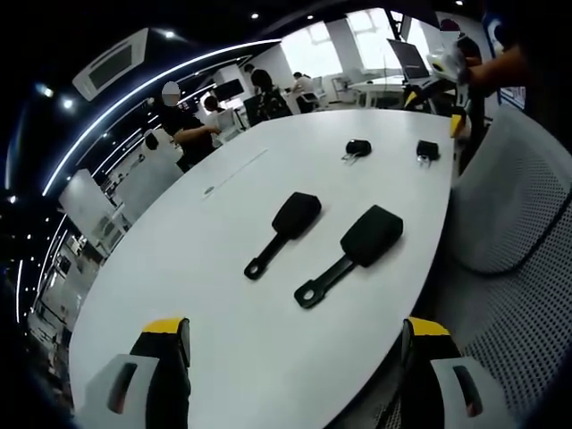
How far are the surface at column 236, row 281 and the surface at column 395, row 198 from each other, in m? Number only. 0.281
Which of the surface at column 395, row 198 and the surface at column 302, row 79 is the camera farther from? surface at column 302, row 79
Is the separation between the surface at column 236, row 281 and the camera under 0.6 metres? Yes
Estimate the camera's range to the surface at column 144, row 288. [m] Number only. 0.348
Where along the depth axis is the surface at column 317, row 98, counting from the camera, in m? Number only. 3.255
